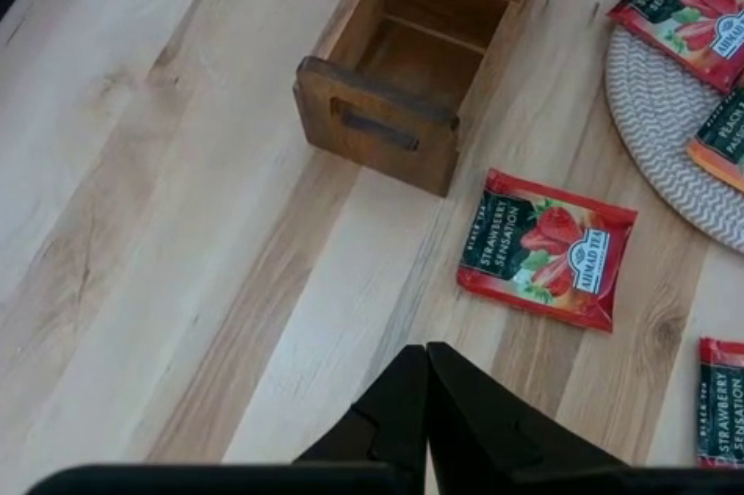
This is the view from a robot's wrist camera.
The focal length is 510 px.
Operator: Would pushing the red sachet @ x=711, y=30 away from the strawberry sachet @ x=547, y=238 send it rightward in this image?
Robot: yes
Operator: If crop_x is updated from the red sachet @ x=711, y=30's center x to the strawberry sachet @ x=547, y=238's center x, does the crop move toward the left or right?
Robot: left
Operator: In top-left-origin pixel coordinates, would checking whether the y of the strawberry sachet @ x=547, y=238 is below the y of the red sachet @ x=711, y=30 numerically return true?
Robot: no
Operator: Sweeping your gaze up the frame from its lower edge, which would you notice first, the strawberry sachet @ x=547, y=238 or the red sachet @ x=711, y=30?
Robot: the strawberry sachet
